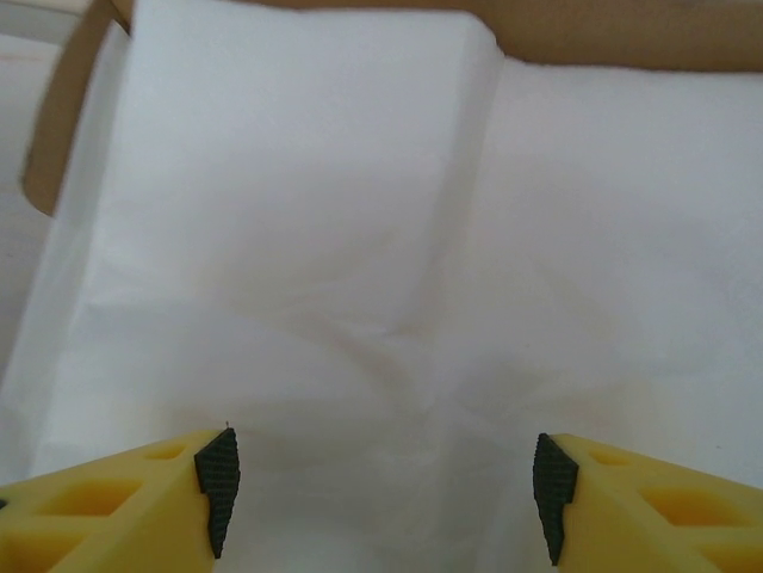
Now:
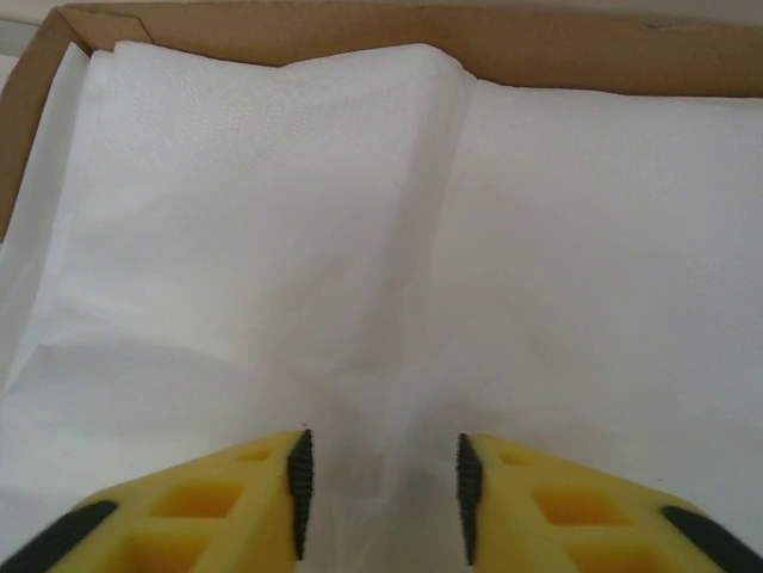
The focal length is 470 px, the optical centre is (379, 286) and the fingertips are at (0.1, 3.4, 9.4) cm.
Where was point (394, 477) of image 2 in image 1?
[441, 436]
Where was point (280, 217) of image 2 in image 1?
[322, 183]
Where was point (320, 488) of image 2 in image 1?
[358, 448]
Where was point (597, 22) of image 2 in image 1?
out of view
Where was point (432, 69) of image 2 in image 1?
[474, 42]
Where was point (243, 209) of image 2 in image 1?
[283, 173]
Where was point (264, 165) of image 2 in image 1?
[303, 128]
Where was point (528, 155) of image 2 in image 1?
[557, 131]
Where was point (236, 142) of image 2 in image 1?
[274, 104]
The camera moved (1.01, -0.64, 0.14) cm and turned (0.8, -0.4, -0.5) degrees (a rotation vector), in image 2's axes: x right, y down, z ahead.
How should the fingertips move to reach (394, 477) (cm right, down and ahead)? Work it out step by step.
Same point in image 1: (441, 436)
Lens distortion: small
With the camera's turn undone = (441, 436) rotated by (-0.8, 0.4, 0.5) degrees = (443, 444)
Parallax in x = 443 - 394 = 49 px
Pixels from centre = 443 - 379 = 64 px
Depth = (focal length · move right - pixels from centre · move ahead) / parallax = (470 · 1.01 - 64 · 0.14) / 49 = (474.7 - 8.96) / 49 = 465.74 / 49 = 9.5 cm
Right of the camera = (x - centre x) · depth / focal length = (394 - 379) · 9.5 / 470 = 0.3 cm
Down from the camera = (y - centre y) · depth / focal length = (477 - 286) · 9.5 / 470 = 3.9 cm
From the fingertips = (right, down, depth) - fingertips = (0.3, 3.9, 9.5) - (0.1, 3.4, 9.4) = (0.2, 0.5, 0.1) cm
Between the fingers? yes
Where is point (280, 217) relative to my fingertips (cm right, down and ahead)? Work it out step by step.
Same point in image 1: (322, 183)
Lens distortion: small
With the camera's turn undone = (322, 183) rotated by (-0.8, 0.4, 0.5) degrees = (326, 189)
Parallax in x = 326 - 280 = 46 px
Pixels from centre = 326 - 379 = -53 px
Depth = (focal length · move right - pixels from centre · move ahead) / parallax = (470 · 1.01 - (-53) · 0.14) / 46 = (474.7 - (-7.42)) / 46 = 482.12 / 46 = 10.5 cm
Right of the camera = (x - centre x) · depth / focal length = (280 - 379) · 10.5 / 470 = -2.2 cm
Down from the camera = (y - centre y) · depth / focal length = (217 - 286) · 10.5 / 470 = -1.5 cm
From the fingertips = (right, down, depth) - fingertips = (-2.2, -1.5, 10.5) - (0.1, 3.4, 9.4) = (-2.3, -4.9, 1.1) cm
Between the fingers? no
